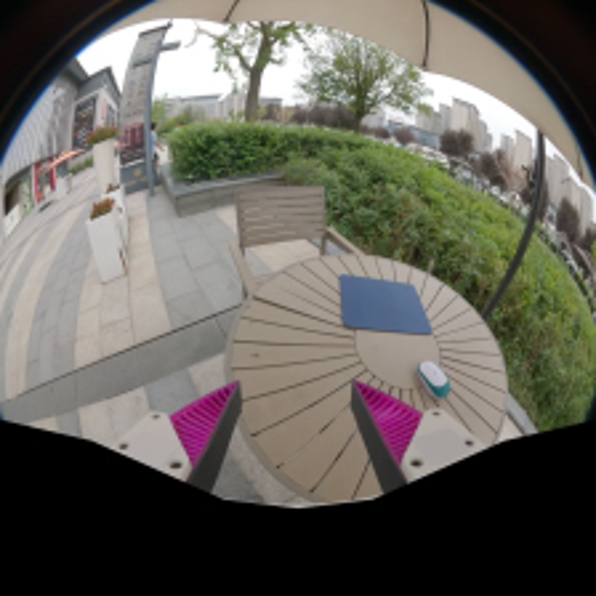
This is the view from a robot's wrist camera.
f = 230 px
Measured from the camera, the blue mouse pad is 61.5cm away.
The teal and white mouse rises 2.8cm from the table.
